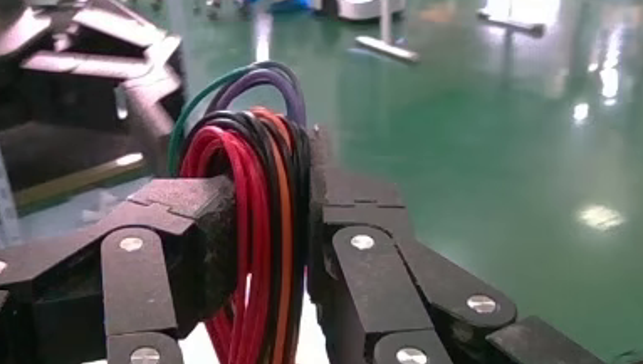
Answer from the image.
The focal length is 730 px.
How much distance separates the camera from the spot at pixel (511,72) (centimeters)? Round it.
about 353 centimeters
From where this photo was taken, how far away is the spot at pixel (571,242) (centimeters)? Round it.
about 229 centimeters
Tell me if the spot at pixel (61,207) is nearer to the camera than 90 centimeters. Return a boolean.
false
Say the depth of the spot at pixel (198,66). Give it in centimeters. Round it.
about 376 centimeters
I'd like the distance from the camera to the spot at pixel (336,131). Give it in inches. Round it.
about 119 inches
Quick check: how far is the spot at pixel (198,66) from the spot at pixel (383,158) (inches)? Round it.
about 55 inches
